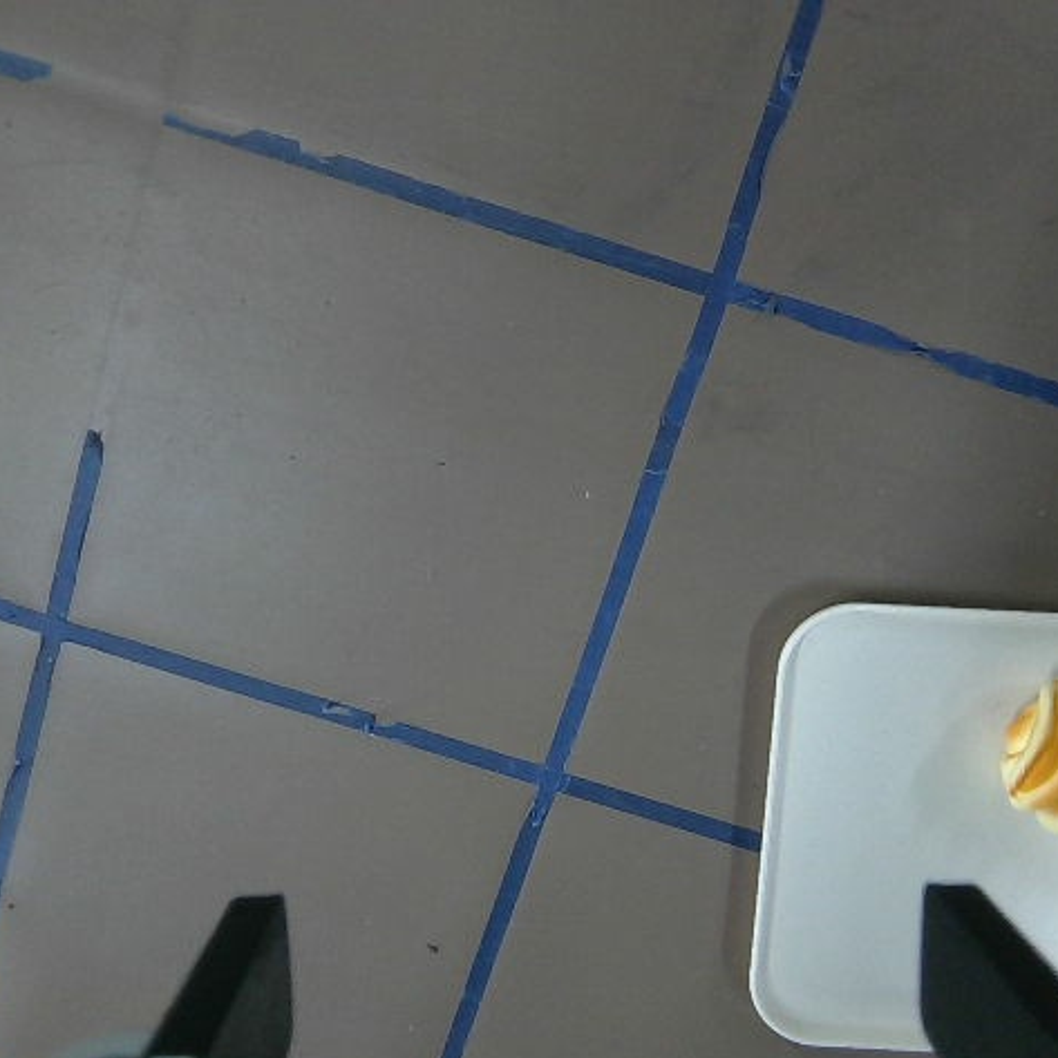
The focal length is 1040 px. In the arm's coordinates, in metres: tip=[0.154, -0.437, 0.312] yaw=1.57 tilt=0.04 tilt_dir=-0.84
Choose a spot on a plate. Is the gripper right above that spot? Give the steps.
Plate: pixel (898, 698)
Spot straight below the gripper: (572, 580)
Offset right in the image ~ 0.146 m
Offset up in the image ~ -0.058 m
Image right, in the arm's axes = (cos(yaw), sin(yaw)) = (cos(1.57), sin(1.57)) = (0.001, 1.000)
Image up, in the arm's axes = (-sin(yaw), cos(yaw)) = (-1.000, 0.001)
Move = offset right * image right + offset up * image up = 0.146 * (0.001, 1.000) + (-0.058) * (-1.000, 0.001) = (0.058, 0.146) m
Target = tip + move = (0.154, -0.437) + (0.058, 0.146) = (0.212, -0.291) m
Distance to move = sqrt(0.058**2 + 0.146**2) = 0.157 m
Lined up (within 0.02 m)? 0.157 >= 0.02, so no
